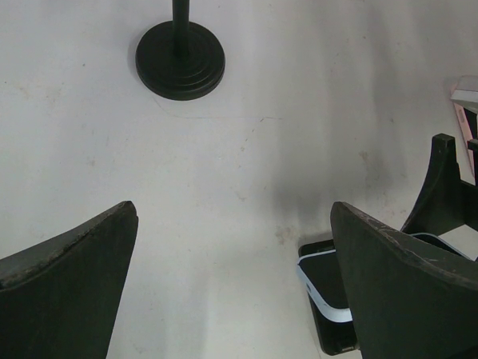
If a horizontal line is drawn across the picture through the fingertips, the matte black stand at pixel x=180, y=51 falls above it.
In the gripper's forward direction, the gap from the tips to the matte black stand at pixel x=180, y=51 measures 0.293m.
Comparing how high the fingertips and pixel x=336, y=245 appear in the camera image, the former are higher.
